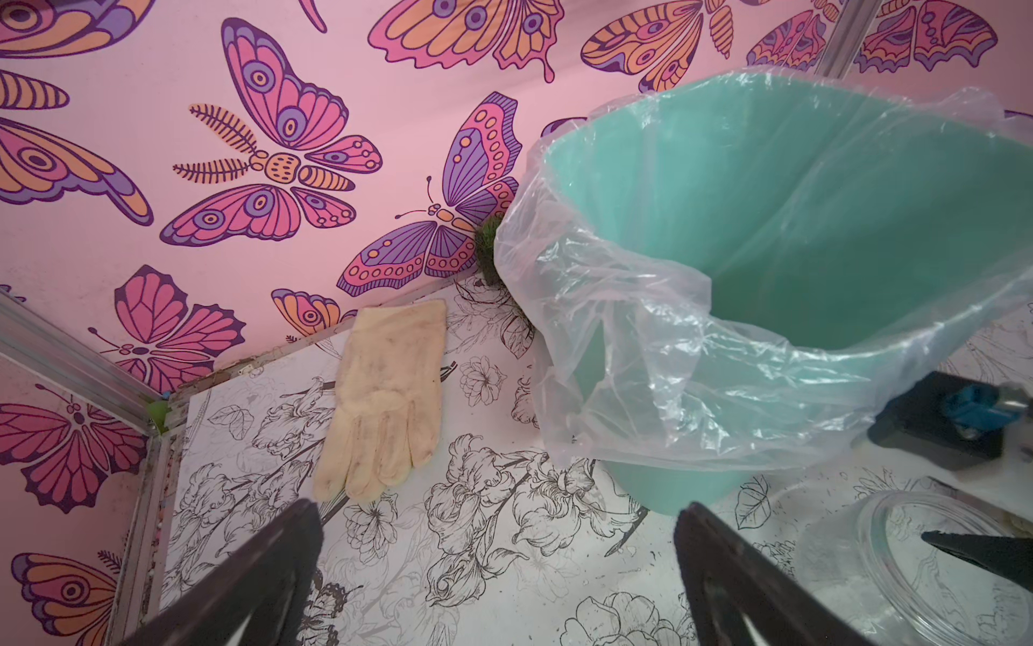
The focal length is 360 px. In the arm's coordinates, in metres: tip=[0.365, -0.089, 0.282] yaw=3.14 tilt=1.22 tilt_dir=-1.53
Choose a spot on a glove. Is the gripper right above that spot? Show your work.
Glove: at (386, 403)
Going straight down, the gripper lands at: (544, 626)
Gap right in the image ≈ -0.168 m
Gap up in the image ≈ 0.195 m
Image right, in the arm's axes = (cos(yaw), sin(yaw)) = (cos(3.14), sin(3.14)) = (-1.000, 0.002)
Image up, in the arm's axes = (-sin(yaw), cos(yaw)) = (-0.002, -1.000)
Move = gap right × image right + gap up × image up = -0.168 × (-1.000, 0.002) + 0.195 × (-0.002, -1.000) = (0.168, -0.195) m
Goal = tip + move = (0.365, -0.089) + (0.168, -0.195) = (0.533, -0.284) m
Length of the move = √(0.168² + (-0.195)²) = 0.257 m
Lined up (within 0.02 m)? 0.257 ≥ 0.02, so no
